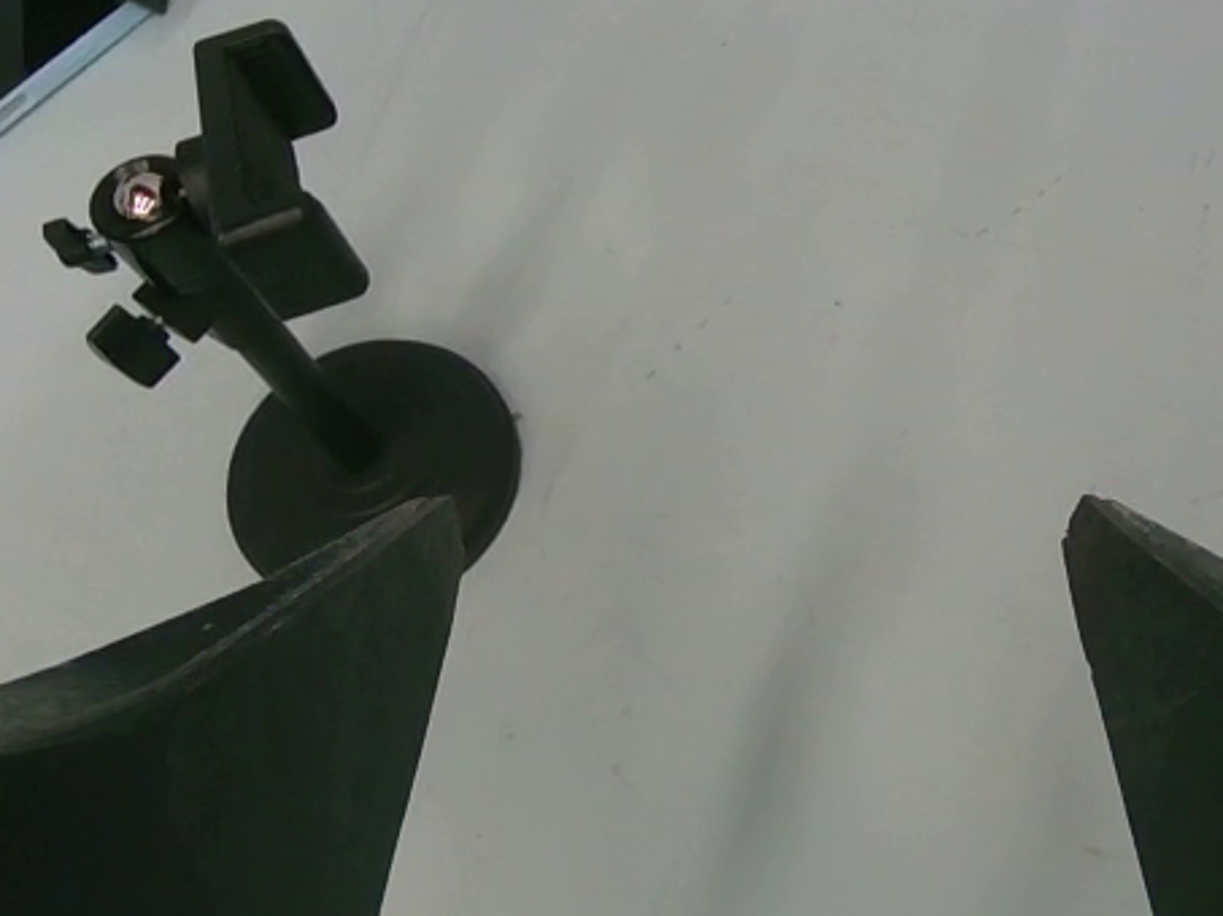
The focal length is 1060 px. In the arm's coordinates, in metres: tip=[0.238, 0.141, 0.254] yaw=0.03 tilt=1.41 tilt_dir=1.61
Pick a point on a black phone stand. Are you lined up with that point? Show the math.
Black phone stand: at (363, 430)
Spot straight below the gripper: (807, 804)
Offset right in the image ≈ -0.161 m
Offset up in the image ≈ 0.128 m
Image right, in the arm's axes = (cos(yaw), sin(yaw)) = (cos(0.03), sin(0.03)) = (1.000, 0.030)
Image up, in the arm's axes = (-sin(yaw), cos(yaw)) = (-0.030, 1.000)
Move = offset right * image right + offset up * image up = -0.161 * (1.000, 0.030) + 0.128 * (-0.030, 1.000) = (-0.165, 0.123) m
Target = tip + move = (0.238, 0.141) + (-0.165, 0.123) = (0.073, 0.264) m
Length of the move = sqrt((-0.165)^2 + 0.123^2) = 0.206 m
Lined up (within 0.02 m)? 0.206 >= 0.02, so no
